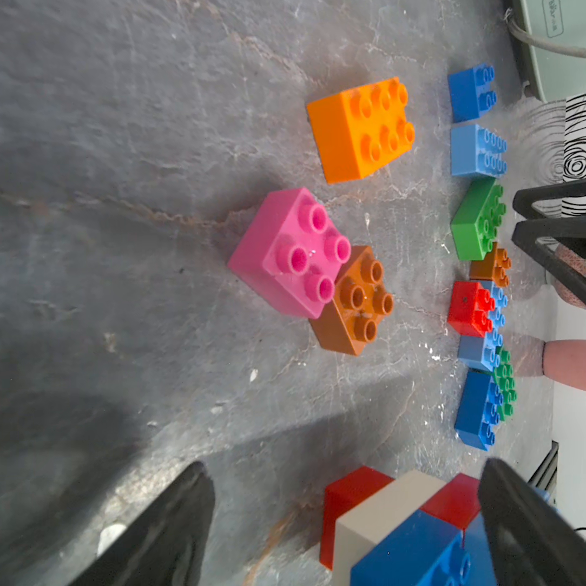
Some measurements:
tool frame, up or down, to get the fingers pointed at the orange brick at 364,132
up
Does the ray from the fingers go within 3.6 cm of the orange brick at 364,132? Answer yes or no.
no
